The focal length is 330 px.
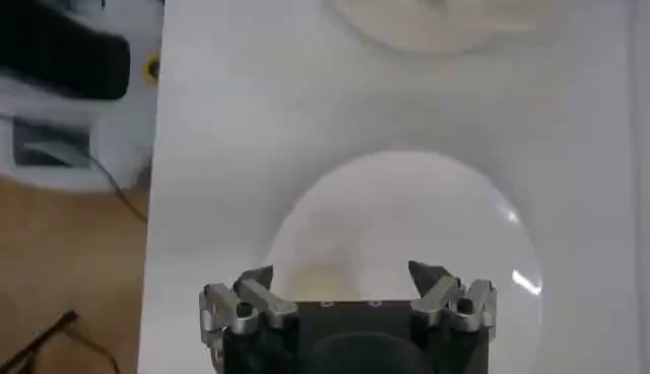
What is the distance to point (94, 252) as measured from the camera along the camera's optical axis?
978 millimetres

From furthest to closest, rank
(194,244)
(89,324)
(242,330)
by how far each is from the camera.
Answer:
1. (89,324)
2. (194,244)
3. (242,330)

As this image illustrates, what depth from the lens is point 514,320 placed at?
0.374m

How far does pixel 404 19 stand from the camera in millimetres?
383

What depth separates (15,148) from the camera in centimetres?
77.6

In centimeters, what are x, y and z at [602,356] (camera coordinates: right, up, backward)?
(33.6, -20.0, -39.9)

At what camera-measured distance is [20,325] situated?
3.087ft

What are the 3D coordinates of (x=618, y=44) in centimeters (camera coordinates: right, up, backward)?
(38.6, 19.5, -43.5)

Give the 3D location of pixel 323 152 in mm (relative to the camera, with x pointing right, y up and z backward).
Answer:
(-4, 43, -371)

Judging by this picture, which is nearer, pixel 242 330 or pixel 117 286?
pixel 242 330

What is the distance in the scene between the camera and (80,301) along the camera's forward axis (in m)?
0.965

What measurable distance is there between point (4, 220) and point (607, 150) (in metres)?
1.416

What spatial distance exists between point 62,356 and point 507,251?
120.0 centimetres

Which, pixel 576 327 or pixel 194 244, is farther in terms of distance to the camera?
pixel 576 327

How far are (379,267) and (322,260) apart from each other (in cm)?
6.4

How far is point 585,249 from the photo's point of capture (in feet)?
1.331

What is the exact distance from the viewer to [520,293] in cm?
37.6

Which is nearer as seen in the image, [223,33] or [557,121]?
[223,33]

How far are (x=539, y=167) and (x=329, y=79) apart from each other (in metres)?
0.279

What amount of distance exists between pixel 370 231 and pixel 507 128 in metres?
0.215

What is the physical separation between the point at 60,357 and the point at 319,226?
106.4 centimetres

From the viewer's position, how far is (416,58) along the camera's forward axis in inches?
15.53

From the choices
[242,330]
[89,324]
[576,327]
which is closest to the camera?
[242,330]
